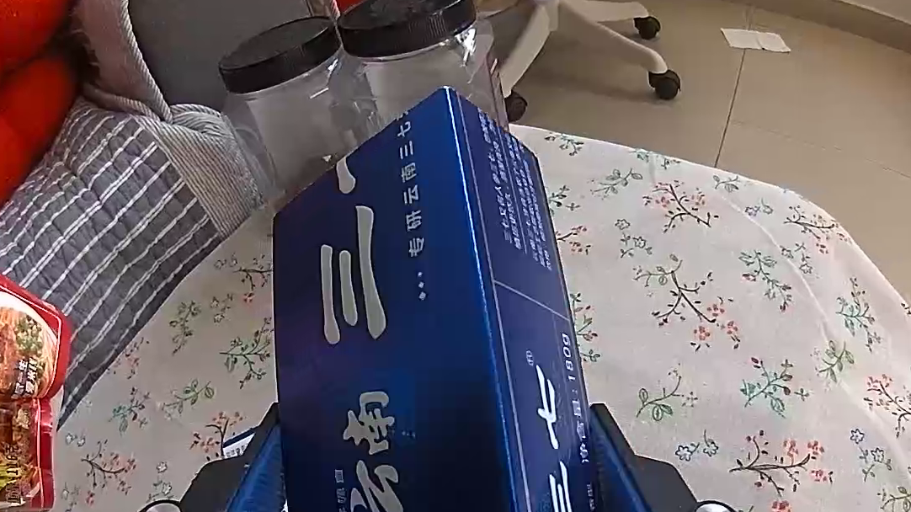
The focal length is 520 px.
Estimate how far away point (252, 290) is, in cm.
38.9
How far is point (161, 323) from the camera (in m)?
0.39
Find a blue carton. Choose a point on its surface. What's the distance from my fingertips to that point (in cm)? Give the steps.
Where the fingertips would meet: at (446, 428), depth ≈ 12.9 cm
Blue carton: at (439, 477), depth ≈ 7.6 cm
Ahead = object depth − fingertip depth = 7.6 − 12.9 = -5.3 cm
Right of the fingertips ≈ -0.1 cm
Down from the fingertips ≈ -0.7 cm
Distance = √(ahead² + right² + down²) = √((-5.3)² + (-0.1)² + (-0.7)²) = 5.3 cm
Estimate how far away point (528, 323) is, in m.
0.09
